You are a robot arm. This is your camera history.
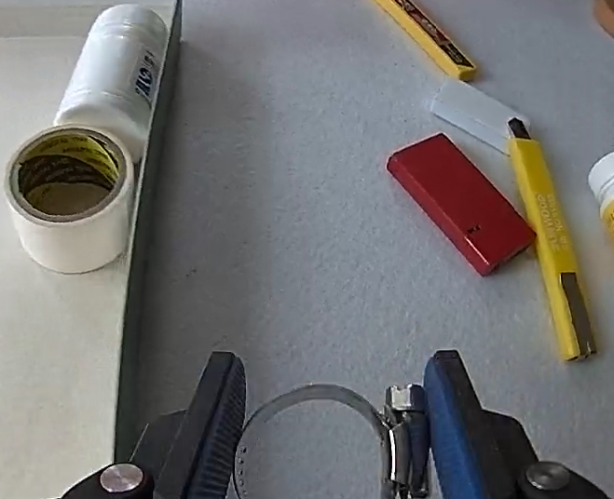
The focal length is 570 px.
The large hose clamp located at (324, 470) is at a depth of 18.0 cm.
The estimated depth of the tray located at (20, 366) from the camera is 17.8 cm.
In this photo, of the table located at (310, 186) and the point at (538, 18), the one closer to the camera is the table located at (310, 186).
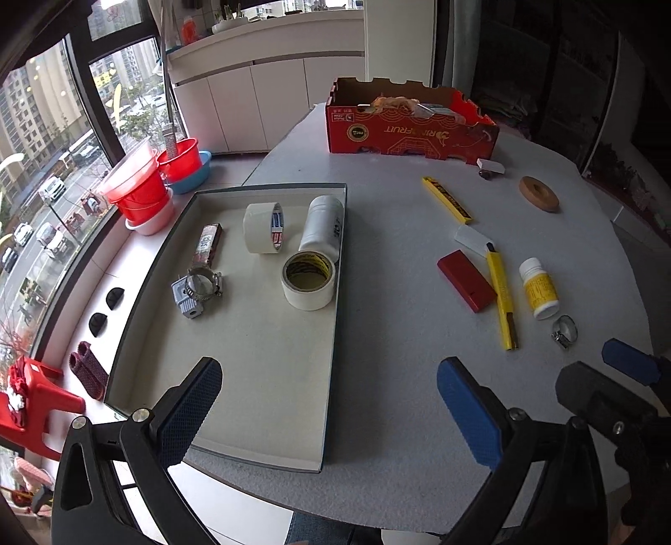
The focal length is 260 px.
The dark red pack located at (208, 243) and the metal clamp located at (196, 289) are 6.8 cm apart.
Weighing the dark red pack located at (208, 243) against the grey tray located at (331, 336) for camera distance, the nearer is the grey tray.
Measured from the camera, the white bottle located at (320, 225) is 23.8 cm away.
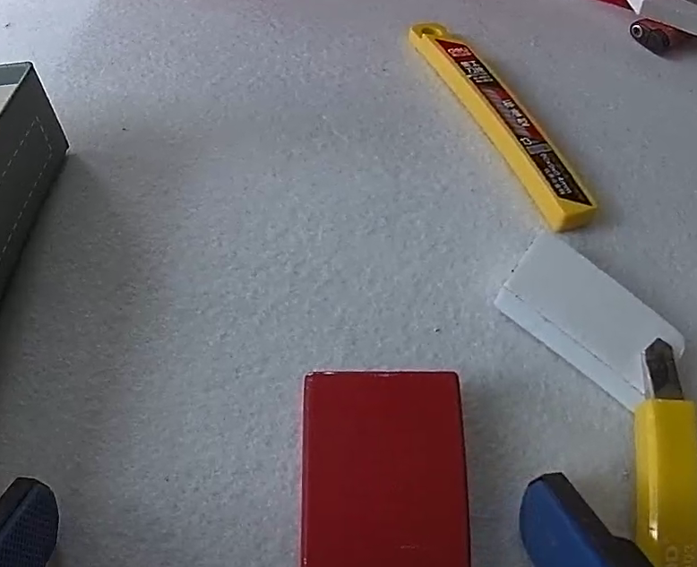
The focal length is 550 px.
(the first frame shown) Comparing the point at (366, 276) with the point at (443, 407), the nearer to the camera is the point at (443, 407).
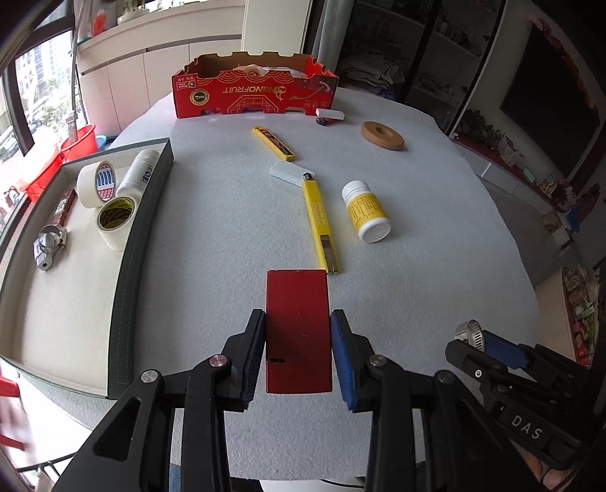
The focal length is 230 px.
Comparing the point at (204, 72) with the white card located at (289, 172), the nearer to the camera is the white card located at (289, 172).
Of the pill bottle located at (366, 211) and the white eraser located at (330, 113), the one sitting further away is the white eraser.
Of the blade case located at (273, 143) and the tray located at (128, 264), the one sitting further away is the blade case.
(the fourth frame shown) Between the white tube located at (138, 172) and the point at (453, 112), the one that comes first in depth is the white tube located at (138, 172).
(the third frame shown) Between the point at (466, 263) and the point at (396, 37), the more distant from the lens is the point at (396, 37).
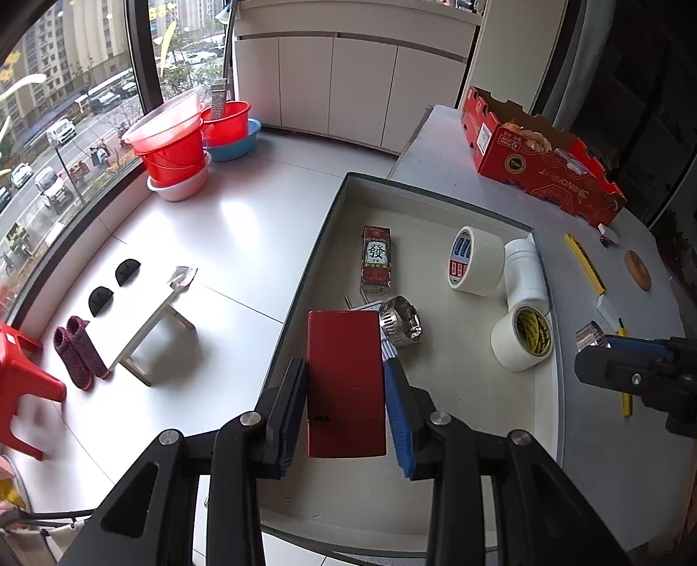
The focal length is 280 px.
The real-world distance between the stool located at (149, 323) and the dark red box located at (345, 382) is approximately 66.2 cm.
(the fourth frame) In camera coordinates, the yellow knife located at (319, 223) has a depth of 22.4 cm.
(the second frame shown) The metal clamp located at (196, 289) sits 23.2 cm from the camera.
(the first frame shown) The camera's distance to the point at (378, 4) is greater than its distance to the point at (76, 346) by 14.8 cm.
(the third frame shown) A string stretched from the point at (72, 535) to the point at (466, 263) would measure 11.8 cm.
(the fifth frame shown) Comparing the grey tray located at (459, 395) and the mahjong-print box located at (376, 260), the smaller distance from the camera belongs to the grey tray.
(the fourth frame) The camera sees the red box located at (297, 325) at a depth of 11.3 cm.
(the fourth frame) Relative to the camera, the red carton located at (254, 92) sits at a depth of 33.6 cm.
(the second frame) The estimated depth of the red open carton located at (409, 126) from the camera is 33.3 cm.
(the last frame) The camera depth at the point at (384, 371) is 11.6 cm.
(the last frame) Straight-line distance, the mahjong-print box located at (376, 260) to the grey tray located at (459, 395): 12.2 cm.
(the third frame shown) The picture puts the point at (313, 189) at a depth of 15.5 cm.
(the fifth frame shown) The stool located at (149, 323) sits 55.2 cm from the camera.
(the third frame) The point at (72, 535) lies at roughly 10.0 cm from the camera.
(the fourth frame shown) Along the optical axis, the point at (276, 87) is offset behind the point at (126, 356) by 21.5 cm.
